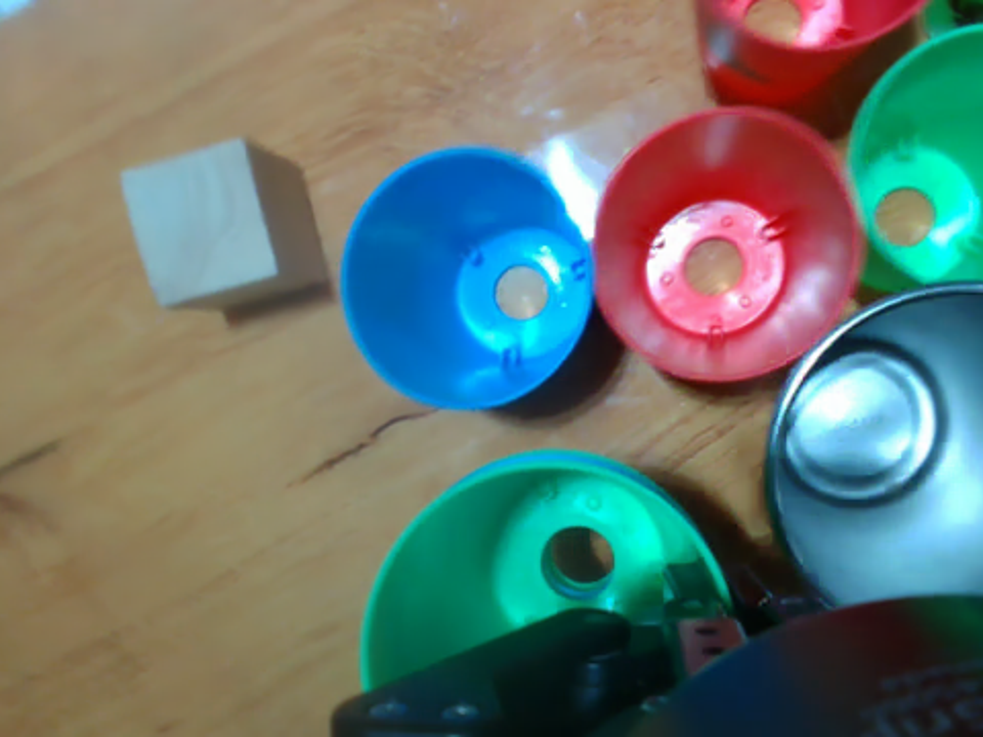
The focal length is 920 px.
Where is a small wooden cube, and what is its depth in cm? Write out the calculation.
Position in the image: (203, 222)
Edge pixels: (140, 254), (309, 205)
Size in pixels = sqrt((309 - 140)^2 + (254 - 205)^2) = 176 px
True size: about 6.5 cm
Depth = focal length * true size / size in pixels = 920 * 6.5 / 176 = 34.0 cm
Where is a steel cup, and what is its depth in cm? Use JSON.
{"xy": [961, 451], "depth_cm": 33.0}
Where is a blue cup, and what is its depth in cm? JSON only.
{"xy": [465, 277], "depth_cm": 36.4}
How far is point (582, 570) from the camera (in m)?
0.285
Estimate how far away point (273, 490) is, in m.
0.381
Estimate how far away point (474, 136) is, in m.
0.363
